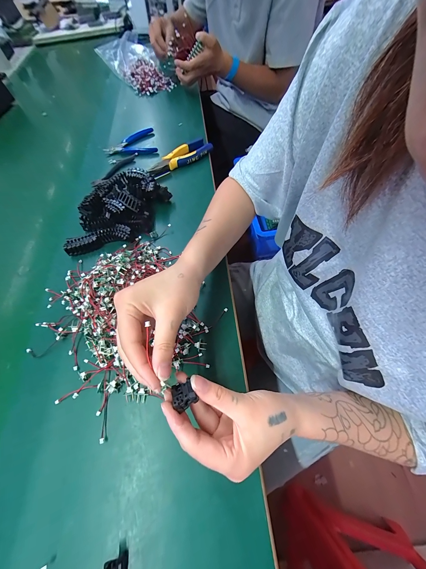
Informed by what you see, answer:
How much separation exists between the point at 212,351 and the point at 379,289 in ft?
0.647

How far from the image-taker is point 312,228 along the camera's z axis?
239 mm

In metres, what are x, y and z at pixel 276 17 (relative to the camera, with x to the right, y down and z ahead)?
(0.164, -0.693, 0.559)

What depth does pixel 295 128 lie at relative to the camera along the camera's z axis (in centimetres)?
22.3

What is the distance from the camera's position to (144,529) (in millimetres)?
212

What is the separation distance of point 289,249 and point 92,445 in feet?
1.102

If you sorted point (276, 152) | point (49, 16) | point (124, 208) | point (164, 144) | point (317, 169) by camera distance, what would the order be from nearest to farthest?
point (317, 169) < point (276, 152) < point (124, 208) < point (164, 144) < point (49, 16)

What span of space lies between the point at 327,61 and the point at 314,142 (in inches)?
2.25

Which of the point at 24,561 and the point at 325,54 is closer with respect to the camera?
the point at 325,54

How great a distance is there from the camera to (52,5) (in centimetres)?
89.6

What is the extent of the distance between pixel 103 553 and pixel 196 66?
3.088 ft

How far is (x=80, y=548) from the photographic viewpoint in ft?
0.677

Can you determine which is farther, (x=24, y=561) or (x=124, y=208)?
(x=124, y=208)

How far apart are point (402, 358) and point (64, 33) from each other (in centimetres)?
165.6

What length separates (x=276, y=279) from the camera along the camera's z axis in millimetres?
431

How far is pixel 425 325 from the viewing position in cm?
17.3

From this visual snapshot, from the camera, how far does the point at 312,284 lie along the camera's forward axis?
0.921 feet

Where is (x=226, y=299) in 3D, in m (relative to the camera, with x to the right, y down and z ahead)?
(0.020, 0.022, 0.322)

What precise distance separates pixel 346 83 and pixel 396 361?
0.246 m

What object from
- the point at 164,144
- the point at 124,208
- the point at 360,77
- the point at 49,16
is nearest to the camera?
the point at 360,77

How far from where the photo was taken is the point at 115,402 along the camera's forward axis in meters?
0.264

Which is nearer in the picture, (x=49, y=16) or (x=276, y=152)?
(x=276, y=152)

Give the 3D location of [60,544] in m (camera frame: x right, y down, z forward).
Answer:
(-0.149, 0.254, 0.209)
